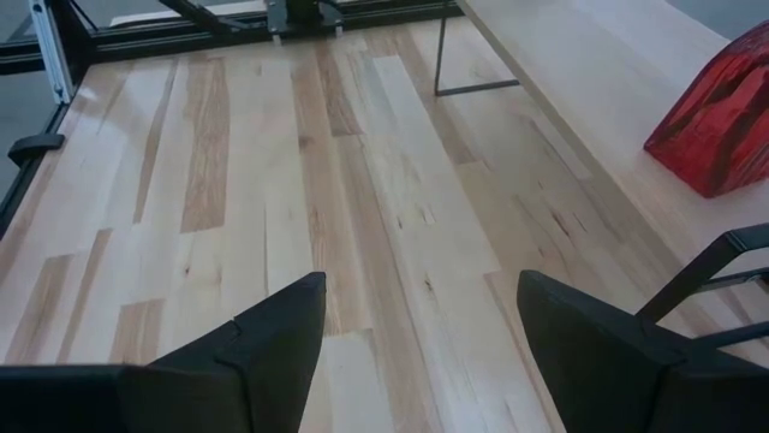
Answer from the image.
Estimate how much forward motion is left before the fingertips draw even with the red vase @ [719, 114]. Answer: about 12 centimetres
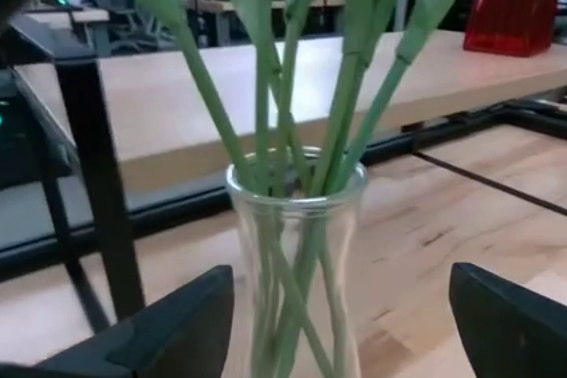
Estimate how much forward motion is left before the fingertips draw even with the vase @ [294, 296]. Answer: about 3 centimetres
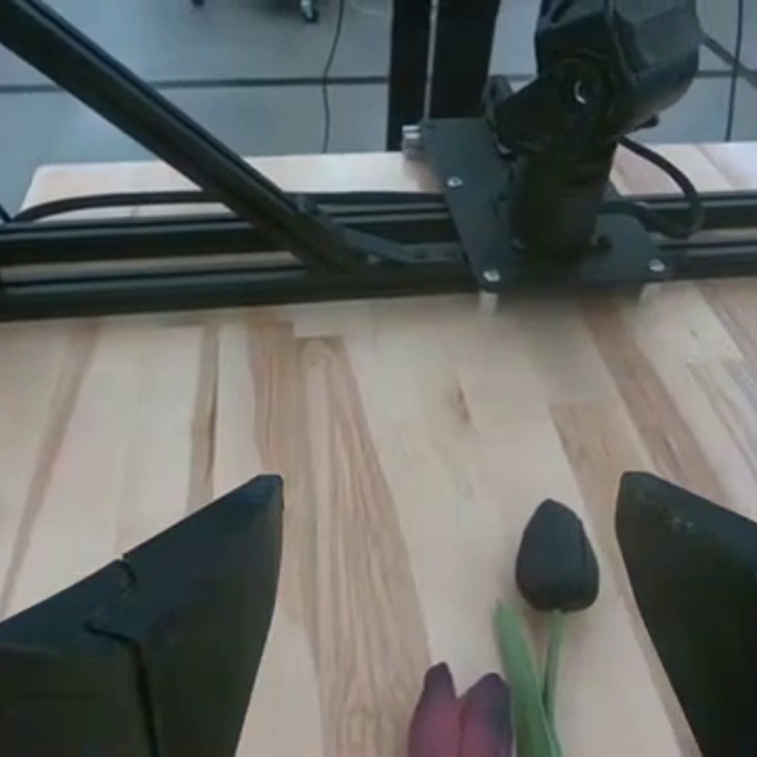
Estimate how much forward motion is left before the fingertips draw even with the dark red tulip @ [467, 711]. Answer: about 10 centimetres
